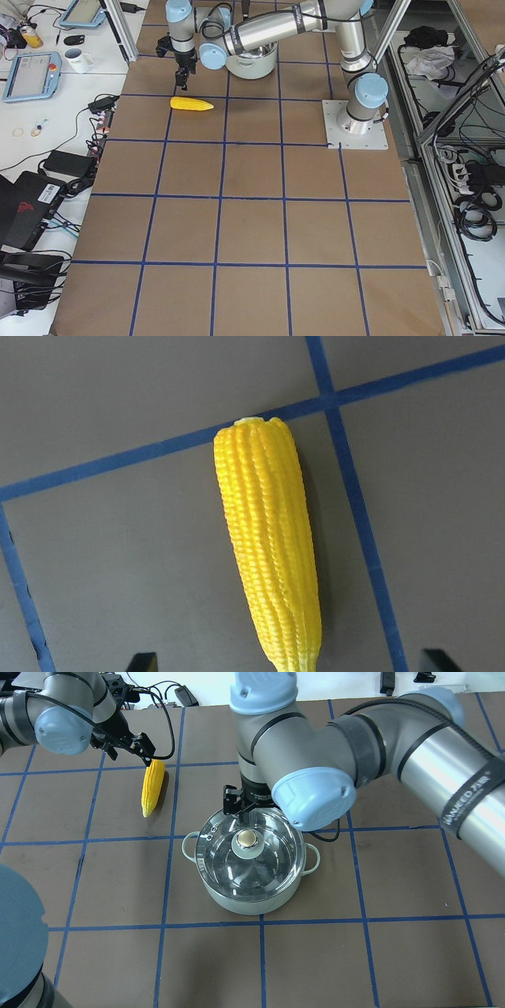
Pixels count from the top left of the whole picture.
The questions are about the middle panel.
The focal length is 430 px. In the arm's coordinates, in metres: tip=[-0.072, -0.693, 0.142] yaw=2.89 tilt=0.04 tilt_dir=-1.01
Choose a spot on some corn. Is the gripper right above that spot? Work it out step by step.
Corn: pixel (272, 552)
Where the gripper would land: (277, 593)
Offset right in the picture: about -0.003 m
Offset up in the picture: about 0.025 m
Picture right, in the arm's axes = (cos(yaw), sin(yaw)) = (cos(2.89), sin(2.89)) = (-0.969, 0.249)
Picture up, in the arm's axes = (-sin(yaw), cos(yaw)) = (-0.249, -0.969)
Move = offset right * picture right + offset up * picture up = -0.003 * (-0.969, 0.249) + 0.025 * (-0.249, -0.969) = (-0.003, -0.025) m
Goal = tip + move = (-0.072, -0.693) + (-0.003, -0.025) = (-0.075, -0.718) m
Length of the move = sqrt((-0.003)^2 + (-0.025)^2) = 0.025 m
Lined up (within 0.02 m)? 0.025 >= 0.02, so no
